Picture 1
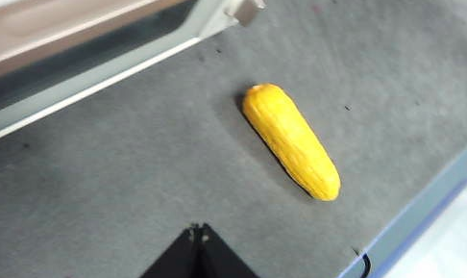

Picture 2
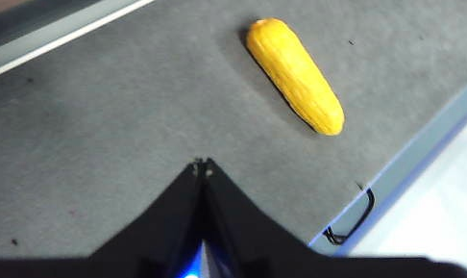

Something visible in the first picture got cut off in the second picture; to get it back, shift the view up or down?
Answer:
up
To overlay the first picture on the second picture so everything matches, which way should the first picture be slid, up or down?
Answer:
up
